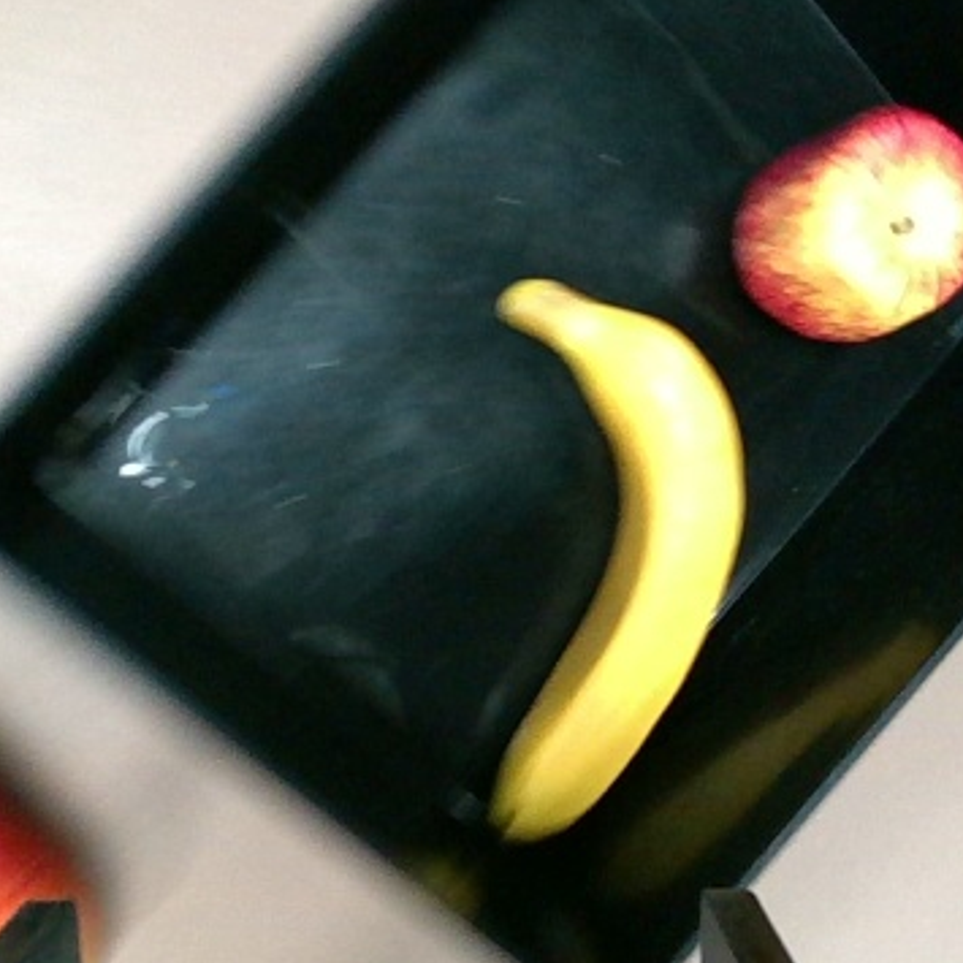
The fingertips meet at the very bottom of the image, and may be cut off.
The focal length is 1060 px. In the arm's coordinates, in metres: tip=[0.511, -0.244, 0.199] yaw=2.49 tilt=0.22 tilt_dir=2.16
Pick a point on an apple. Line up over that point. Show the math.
Apple: at (863, 226)
Where the gripper would land: (310, 611)
Offset right in the picture ≈ 0.166 m
Offset up in the picture ≈ 0.123 m
Picture right, in the arm's axes = (cos(yaw), sin(yaw)) = (cos(2.49), sin(2.49)) = (-0.795, 0.606)
Picture up, in the arm's axes = (-sin(yaw), cos(yaw)) = (-0.606, -0.795)
Move = offset right × picture right + offset up × picture up = 0.166 × (-0.795, 0.606) + 0.123 × (-0.606, -0.795) = (-0.207, 0.003) m
Target = tip + move = (0.511, -0.244) + (-0.207, 0.003) = (0.304, -0.241) m
Distance to move = √((-0.207)² + 0.003²) = 0.207 m
Lined up to begin with (within 0.02 m)? 0.207 ≥ 0.02, so no
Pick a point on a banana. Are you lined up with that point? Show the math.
Banana: at (657, 400)
Where the gripper would land: (310, 611)
Offset right in the picture ≈ 0.114 m
Offset up in the picture ≈ 0.071 m
Picture right, in the arm's axes = (cos(yaw), sin(yaw)) = (cos(2.49), sin(2.49)) = (-0.795, 0.606)
Picture up, in the arm's axes = (-sin(yaw), cos(yaw)) = (-0.606, -0.795)
Move = offset right × picture right + offset up × picture up = 0.114 × (-0.795, 0.606) + 0.071 × (-0.606, -0.795) = (-0.134, 0.013) m
Target = tip + move = (0.511, -0.244) + (-0.134, 0.013) = (0.377, -0.231) m
Distance to move = √((-0.134)² + 0.013²) = 0.135 m
Lined up (within 0.02 m)? 0.135 ≥ 0.02, so no
